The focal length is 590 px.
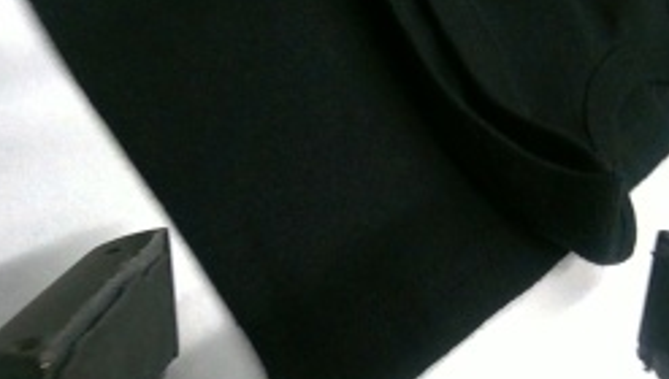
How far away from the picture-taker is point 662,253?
91mm

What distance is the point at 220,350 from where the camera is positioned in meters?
0.118

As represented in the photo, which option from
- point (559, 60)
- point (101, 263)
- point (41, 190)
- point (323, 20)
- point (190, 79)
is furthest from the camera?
point (559, 60)

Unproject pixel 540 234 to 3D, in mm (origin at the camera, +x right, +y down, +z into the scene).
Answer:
(59, 13, 167)

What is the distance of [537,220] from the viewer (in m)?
0.158

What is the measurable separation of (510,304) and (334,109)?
72 millimetres

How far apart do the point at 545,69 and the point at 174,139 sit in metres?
0.136

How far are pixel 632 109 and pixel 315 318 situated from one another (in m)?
0.162

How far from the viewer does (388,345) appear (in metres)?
0.133

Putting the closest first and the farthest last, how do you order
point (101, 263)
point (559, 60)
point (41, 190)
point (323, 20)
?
1. point (101, 263)
2. point (41, 190)
3. point (323, 20)
4. point (559, 60)

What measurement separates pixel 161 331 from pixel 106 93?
61 mm

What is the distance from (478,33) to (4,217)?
0.472 feet

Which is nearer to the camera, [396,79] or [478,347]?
[478,347]

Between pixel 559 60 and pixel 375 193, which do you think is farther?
pixel 559 60

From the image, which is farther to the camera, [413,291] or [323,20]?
[323,20]

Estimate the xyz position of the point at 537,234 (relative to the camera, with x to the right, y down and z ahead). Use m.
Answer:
(0.059, 0.013, 0.169)

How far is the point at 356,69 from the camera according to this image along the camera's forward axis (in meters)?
0.163

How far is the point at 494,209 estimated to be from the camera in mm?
167

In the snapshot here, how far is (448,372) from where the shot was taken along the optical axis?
5.53 inches

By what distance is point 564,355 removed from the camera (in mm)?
162

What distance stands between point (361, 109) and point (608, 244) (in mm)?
74

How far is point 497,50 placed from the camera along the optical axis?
19.3cm

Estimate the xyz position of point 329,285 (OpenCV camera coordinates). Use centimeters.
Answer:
(-0.1, 2.2, 13.2)
